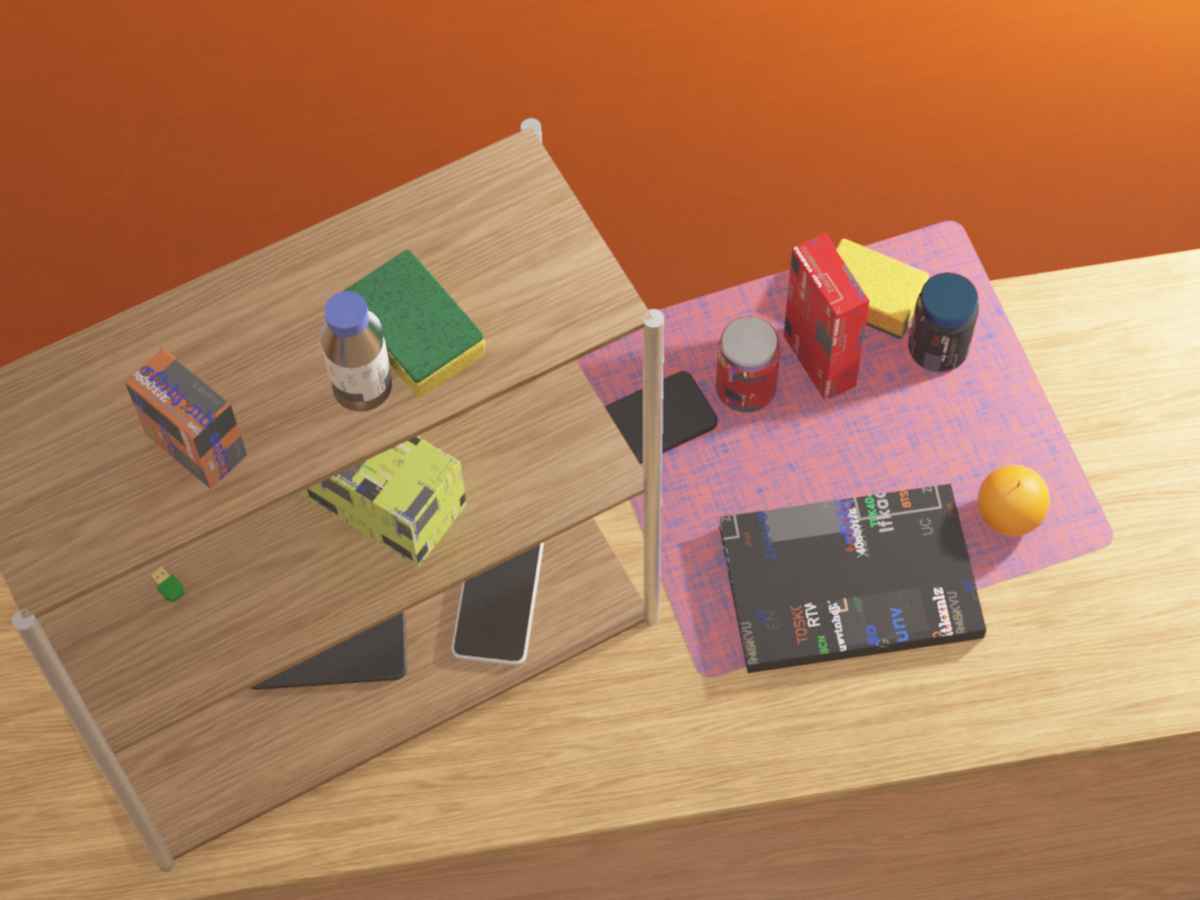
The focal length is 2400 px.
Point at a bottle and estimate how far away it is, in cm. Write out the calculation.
Location: (355, 353)
Endpoints: (325, 357), (384, 344)
Apparent size = sqrt((384 - 325)^2 + (357 - 344)^2) = 60 px
True size ≈ 4.3 cm
Distance from the camera = focal length * true size / apparent size = 2400 * 4.3 / 60 = 172.0 cm
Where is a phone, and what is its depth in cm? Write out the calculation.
Location: (498, 611)
Endpoints: (460, 595), (533, 606)
Apparent size = sqrt((533 - 460)^2 + (606 - 595)^2) = 74 px
True size ≈ 7.1 cm
Distance from the camera = focal length * true size / apparent size = 2400 * 7.1 / 74 = 230.3 cm
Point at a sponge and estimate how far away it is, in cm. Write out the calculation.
Location: (419, 323)
Endpoints: (381, 266), (453, 374)
Apparent size = sqrt((453 - 381)^2 + (374 - 266)^2) = 130 px
True size ≈ 10.1 cm
Distance from the camera = focal length * true size / apparent size = 2400 * 10.1 / 130 = 186.5 cm
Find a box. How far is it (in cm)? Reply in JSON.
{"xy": [825, 316], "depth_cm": 228.3}
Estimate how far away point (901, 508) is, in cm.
232.4
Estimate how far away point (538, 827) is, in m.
2.206
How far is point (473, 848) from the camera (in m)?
2.197
